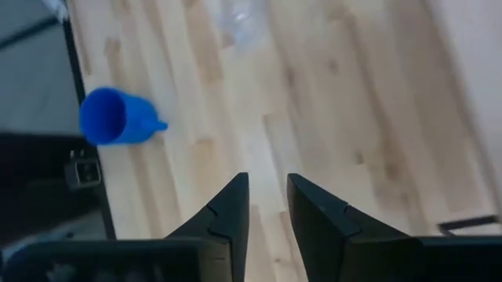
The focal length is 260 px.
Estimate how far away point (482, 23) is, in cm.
35.0
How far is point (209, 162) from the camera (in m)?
0.429
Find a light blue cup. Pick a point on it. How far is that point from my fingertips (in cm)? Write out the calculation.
Where the fingertips would meet: at (274, 183), depth ≈ 10.9 cm
Light blue cup: at (115, 118), depth ≈ 44.3 cm
Ahead = object depth − fingertip depth = 44.3 − 10.9 = 33.4 cm
Right of the fingertips ≈ -24.4 cm
Down from the fingertips ≈ -5.6 cm
Straight-line distance = √(ahead² + right² + down²) = √(33.4² + (-24.4)² + (-5.6)²) = 41.7 cm
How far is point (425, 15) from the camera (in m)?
0.365
